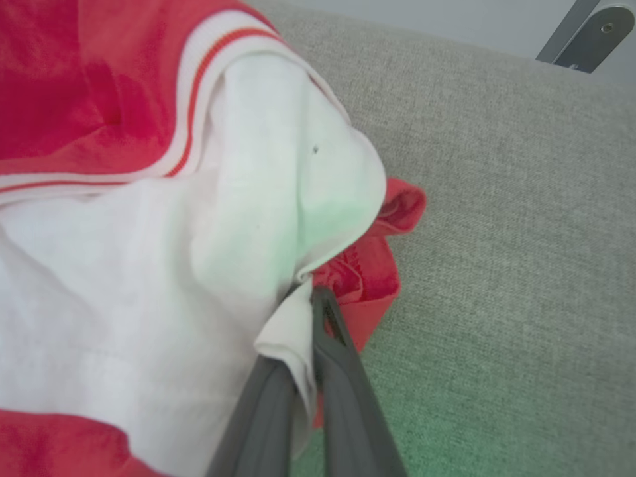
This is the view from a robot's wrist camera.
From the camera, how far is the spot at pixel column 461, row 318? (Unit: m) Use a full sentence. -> From the viewpoint of this photo, the spot at pixel column 461, row 318 is 0.115 m away.
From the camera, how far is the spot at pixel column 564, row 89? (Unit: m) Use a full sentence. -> From the viewpoint of this photo, the spot at pixel column 564, row 89 is 0.156 m away.
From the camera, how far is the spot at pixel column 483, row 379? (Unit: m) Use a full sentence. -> From the viewpoint of this photo, the spot at pixel column 483, row 379 is 0.108 m away.
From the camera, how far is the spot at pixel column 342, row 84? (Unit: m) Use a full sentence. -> From the viewpoint of this photo, the spot at pixel column 342, row 84 is 0.153 m away.
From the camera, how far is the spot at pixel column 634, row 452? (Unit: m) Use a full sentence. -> From the viewpoint of this photo, the spot at pixel column 634, row 452 is 0.103 m away.
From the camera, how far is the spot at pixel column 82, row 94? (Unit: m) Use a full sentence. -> From the viewpoint of this photo, the spot at pixel column 82, row 94 is 0.125 m away.
